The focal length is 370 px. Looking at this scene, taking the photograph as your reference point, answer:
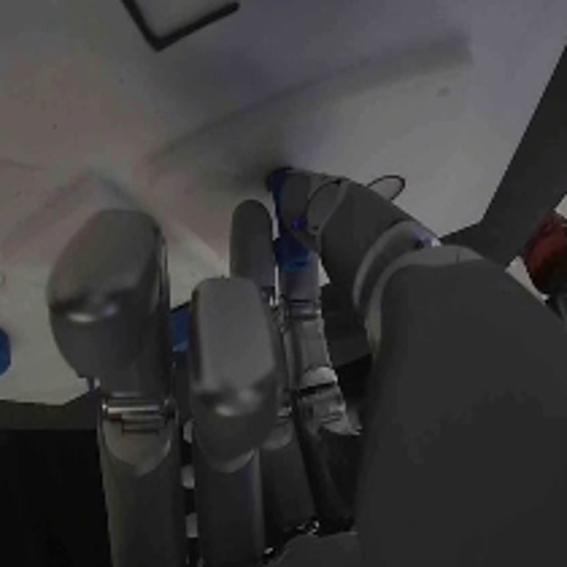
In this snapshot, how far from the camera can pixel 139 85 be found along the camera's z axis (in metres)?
0.092

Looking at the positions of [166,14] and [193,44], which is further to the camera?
[193,44]

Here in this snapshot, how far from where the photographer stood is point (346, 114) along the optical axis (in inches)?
4.47

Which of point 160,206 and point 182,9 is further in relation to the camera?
point 160,206

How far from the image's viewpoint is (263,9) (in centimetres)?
8.3

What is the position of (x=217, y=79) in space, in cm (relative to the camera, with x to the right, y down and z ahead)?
(-2.0, -4.6, 9.9)

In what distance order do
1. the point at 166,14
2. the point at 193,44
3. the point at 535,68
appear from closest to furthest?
the point at 166,14 < the point at 193,44 < the point at 535,68

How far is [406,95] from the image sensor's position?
111 mm

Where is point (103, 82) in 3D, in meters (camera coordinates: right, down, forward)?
(-0.049, -0.042, 0.088)

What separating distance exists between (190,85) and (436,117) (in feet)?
0.287

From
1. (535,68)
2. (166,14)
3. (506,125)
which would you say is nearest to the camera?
(166,14)

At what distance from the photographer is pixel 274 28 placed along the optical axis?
3.50 inches

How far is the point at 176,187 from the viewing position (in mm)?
127

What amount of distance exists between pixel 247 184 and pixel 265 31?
0.052m

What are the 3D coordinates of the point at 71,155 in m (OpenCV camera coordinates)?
(-0.066, -0.031, 0.103)

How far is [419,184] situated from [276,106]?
90 millimetres

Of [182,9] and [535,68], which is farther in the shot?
[535,68]

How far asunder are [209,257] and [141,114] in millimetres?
78

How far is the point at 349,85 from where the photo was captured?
0.343 ft

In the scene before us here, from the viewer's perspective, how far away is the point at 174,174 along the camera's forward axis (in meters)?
0.122

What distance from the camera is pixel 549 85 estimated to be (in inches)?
5.01

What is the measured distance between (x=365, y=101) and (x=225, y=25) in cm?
4.8
